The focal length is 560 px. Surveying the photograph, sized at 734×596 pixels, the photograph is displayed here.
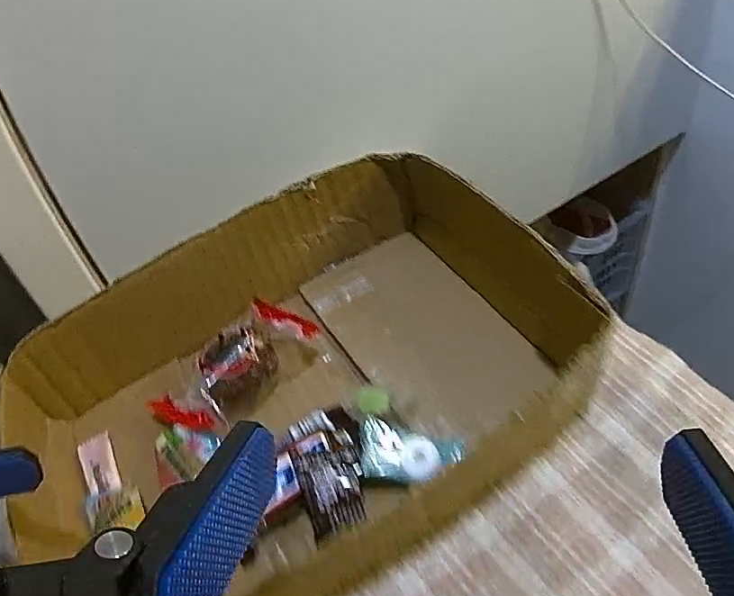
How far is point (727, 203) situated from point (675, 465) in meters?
0.624

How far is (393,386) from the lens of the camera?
0.876 ft

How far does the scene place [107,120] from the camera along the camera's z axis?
0.261 metres

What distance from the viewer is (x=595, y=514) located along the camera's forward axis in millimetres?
209

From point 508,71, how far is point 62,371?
363 mm

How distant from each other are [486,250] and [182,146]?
0.584 ft

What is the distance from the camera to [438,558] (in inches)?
8.39

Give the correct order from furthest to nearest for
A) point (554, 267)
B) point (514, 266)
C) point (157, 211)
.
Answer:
point (157, 211) → point (514, 266) → point (554, 267)

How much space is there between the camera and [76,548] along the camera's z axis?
0.217m

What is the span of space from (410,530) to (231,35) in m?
0.255

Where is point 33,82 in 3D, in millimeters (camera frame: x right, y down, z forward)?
(-170, -102, 225)

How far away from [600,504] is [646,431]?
0.043 m

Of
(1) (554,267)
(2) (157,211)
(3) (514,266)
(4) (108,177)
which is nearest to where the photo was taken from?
(1) (554,267)

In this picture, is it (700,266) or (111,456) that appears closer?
(111,456)

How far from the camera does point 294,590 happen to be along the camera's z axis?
17.7cm

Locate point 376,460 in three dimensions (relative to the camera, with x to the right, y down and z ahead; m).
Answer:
(0.003, 0.067, 0.224)

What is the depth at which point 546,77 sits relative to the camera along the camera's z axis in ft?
1.343

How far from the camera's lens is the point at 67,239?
0.283 metres

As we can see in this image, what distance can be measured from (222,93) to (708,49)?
0.525m

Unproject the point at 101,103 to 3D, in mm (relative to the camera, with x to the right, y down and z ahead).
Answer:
(-142, -97, 253)

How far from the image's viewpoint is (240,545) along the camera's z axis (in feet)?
0.320

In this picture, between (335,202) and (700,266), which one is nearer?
(335,202)

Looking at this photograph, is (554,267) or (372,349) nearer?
(554,267)
